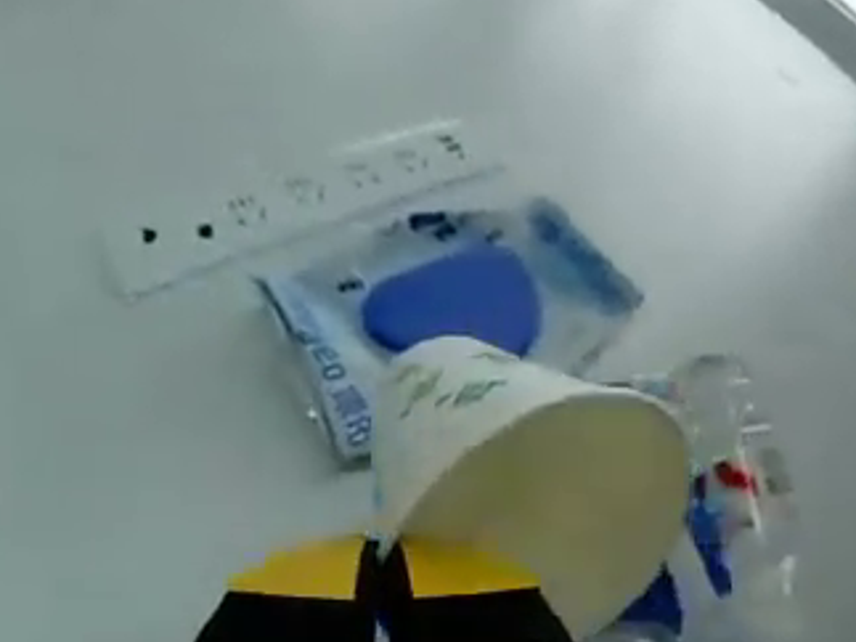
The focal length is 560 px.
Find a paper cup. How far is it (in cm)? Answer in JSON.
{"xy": [520, 460], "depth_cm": 10.3}
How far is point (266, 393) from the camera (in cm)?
26.5
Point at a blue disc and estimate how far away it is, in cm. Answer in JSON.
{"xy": [473, 293], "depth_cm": 30.9}
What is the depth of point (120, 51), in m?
0.413
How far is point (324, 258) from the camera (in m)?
0.313
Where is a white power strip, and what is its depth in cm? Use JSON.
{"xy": [165, 245], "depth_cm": 30.5}
